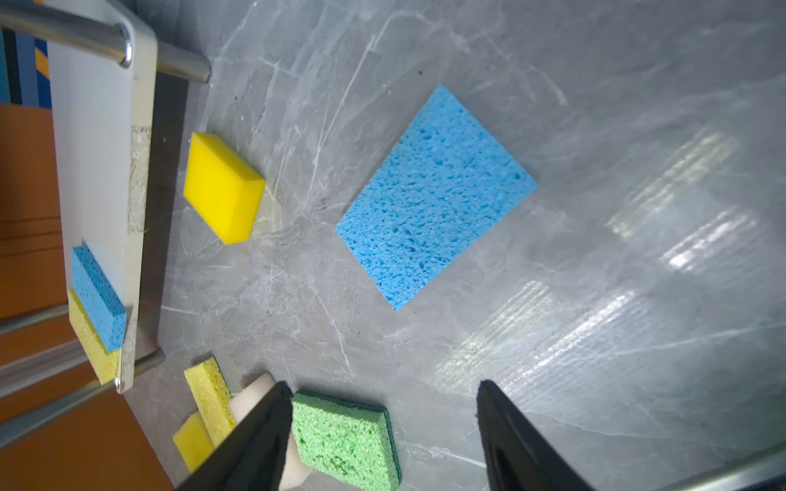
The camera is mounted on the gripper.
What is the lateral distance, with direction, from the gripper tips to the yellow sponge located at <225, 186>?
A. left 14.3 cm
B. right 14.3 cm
A.
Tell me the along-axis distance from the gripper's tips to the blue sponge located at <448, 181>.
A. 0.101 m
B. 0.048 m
A.
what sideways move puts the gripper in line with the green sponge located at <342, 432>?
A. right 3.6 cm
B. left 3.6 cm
B.
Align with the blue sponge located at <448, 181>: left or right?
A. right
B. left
A.
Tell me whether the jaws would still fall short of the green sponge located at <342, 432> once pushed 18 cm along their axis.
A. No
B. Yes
A.
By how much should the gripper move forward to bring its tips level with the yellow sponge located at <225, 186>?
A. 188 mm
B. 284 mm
A.
